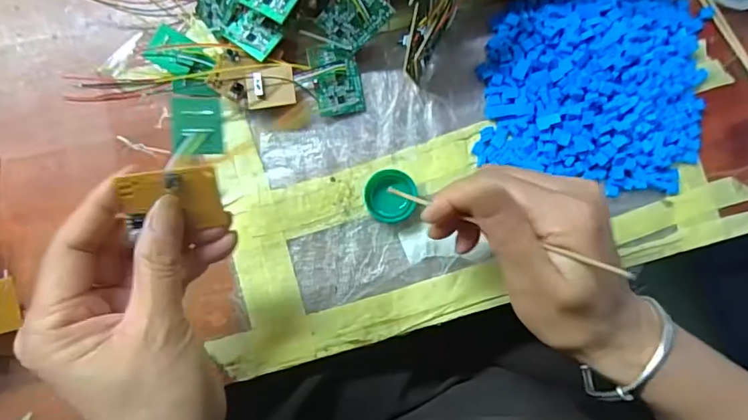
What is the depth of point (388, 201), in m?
0.310
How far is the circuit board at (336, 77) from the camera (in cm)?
32.3
